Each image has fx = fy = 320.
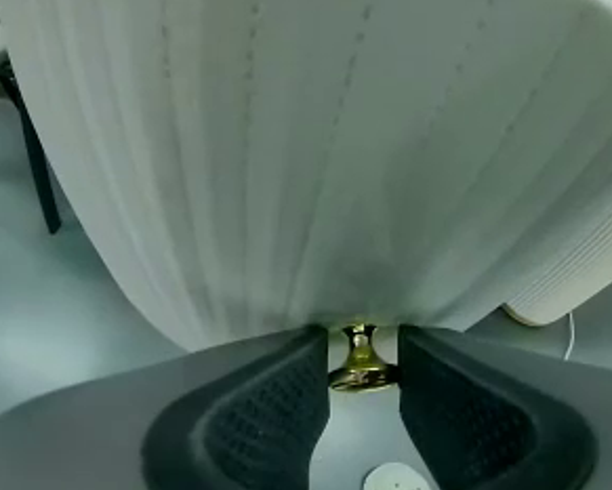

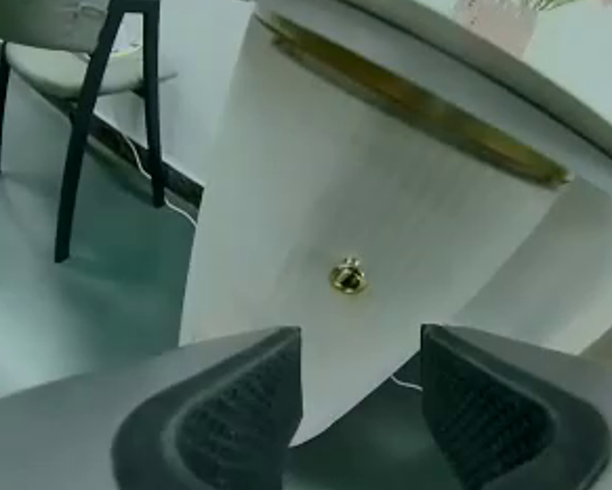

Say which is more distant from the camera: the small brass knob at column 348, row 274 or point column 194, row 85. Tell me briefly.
Point column 194, row 85, by depth.
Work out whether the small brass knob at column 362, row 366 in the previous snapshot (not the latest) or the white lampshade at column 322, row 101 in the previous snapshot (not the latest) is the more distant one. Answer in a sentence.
That's the small brass knob.
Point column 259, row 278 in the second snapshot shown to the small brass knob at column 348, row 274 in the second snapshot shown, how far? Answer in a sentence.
It comes to 85 millimeters.
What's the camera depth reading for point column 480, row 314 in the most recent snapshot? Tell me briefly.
Roughly 840 millimeters from the viewpoint.
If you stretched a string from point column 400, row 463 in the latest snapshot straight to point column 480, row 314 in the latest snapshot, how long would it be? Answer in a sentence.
That's roughly 452 millimeters.
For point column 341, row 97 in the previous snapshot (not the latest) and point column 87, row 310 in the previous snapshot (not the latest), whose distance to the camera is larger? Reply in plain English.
Point column 87, row 310 in the previous snapshot (not the latest), I'd say.
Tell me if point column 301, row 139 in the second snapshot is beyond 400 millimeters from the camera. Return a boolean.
false
